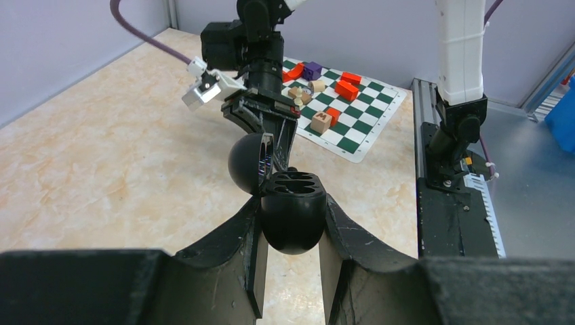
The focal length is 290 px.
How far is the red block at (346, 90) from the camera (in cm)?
69.3
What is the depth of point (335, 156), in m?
0.55
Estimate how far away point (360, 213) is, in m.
0.47
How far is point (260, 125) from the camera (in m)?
0.41
